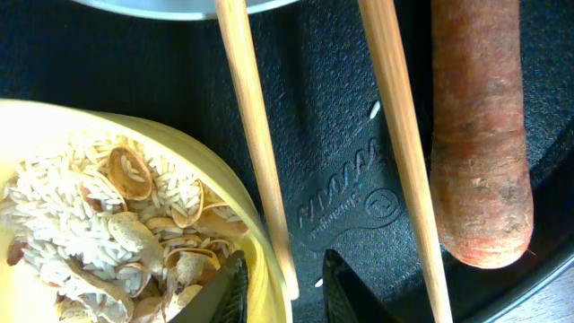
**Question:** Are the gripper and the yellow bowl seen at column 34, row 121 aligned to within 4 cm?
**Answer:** No

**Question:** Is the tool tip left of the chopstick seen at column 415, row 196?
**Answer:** Yes

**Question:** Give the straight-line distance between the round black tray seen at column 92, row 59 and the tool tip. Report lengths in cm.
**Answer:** Approx. 9.6 cm

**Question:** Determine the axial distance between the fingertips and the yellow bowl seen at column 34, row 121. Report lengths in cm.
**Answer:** Approx. 1.6 cm

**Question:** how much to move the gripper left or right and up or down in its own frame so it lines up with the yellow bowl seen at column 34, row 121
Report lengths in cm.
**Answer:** Left: 7.9 cm and up: 4.4 cm

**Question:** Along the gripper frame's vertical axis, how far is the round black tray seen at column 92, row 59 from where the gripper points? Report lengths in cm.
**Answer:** Up: 6.0 cm

